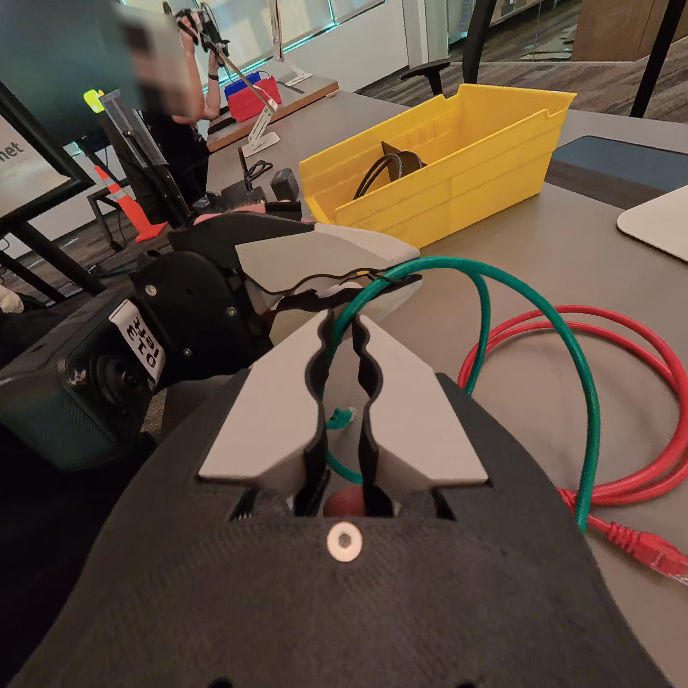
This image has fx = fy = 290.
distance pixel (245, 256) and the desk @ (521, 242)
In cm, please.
roughly 32.8 cm
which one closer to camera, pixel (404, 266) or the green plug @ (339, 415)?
pixel (404, 266)
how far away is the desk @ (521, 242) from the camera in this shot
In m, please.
roughly 0.336 m
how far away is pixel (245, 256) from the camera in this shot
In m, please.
roughly 0.145 m
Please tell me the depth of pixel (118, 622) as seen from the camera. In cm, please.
roughly 4.1 cm
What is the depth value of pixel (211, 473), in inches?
roughly 2.5 in
